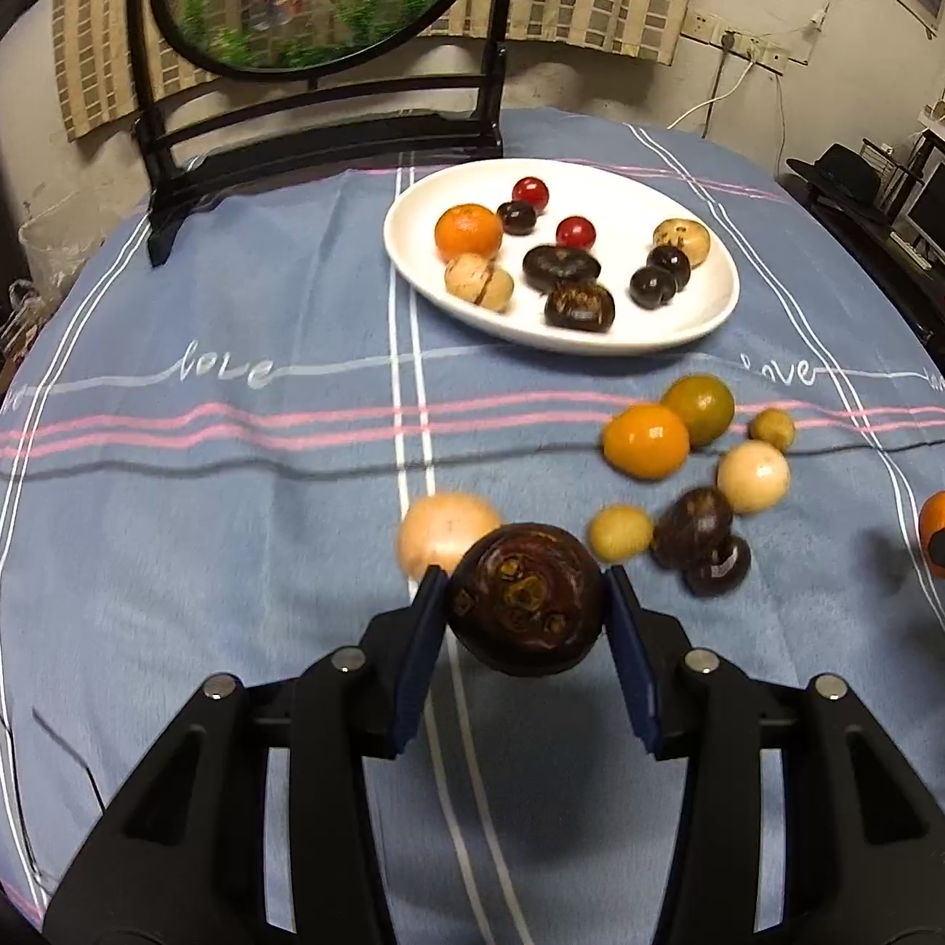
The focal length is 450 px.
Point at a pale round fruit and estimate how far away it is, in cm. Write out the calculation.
Pixel: (444, 531)
Opposite edges: (400, 568), (476, 496)
Size in pixels = √((476 - 400)² + (568 - 496)²) = 105 px
Real size ≈ 4.2 cm
Depth = focal length × real size / size in pixels = 450 × 4.2 / 105 = 18.0 cm
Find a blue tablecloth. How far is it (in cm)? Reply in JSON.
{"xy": [197, 466], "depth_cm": 18.7}
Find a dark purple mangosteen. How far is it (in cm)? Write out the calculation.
Pixel: (525, 598)
Opposite edges: (449, 599), (605, 599)
Size in pixels = 605 - 449 = 156 px
Real size ≈ 4.0 cm
Depth = focal length × real size / size in pixels = 450 × 4.0 / 156 = 11.5 cm
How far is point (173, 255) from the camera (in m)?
0.282
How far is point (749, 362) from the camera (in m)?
0.281
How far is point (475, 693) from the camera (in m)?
0.161
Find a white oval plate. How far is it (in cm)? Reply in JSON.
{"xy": [706, 320], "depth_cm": 25.2}
